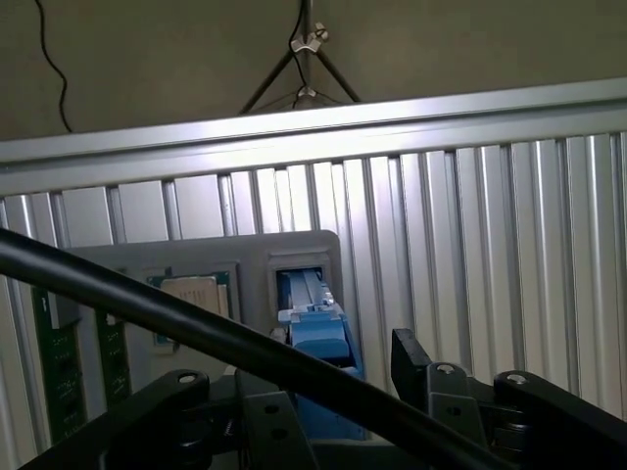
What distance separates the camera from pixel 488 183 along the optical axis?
0.905 ft

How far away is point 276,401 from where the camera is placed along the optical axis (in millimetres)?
85

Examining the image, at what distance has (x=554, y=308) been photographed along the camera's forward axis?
28.2cm

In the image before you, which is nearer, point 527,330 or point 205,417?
point 205,417

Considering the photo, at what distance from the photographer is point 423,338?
0.919ft

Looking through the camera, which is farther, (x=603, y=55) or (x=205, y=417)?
(x=603, y=55)

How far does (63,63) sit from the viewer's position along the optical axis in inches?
41.66

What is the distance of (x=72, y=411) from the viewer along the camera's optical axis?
253mm

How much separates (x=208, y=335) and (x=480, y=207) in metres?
0.253

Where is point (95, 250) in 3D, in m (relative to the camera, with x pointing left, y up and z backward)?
(0.149, -0.008, -0.263)

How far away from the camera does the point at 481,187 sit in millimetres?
276

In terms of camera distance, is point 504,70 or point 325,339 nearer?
point 325,339

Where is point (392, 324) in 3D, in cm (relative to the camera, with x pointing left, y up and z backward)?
(-5.7, -6.2, -27.9)

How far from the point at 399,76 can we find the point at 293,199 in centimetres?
95.9

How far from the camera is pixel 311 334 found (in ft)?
0.371

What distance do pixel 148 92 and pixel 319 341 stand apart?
114.6 cm

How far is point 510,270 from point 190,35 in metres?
1.097
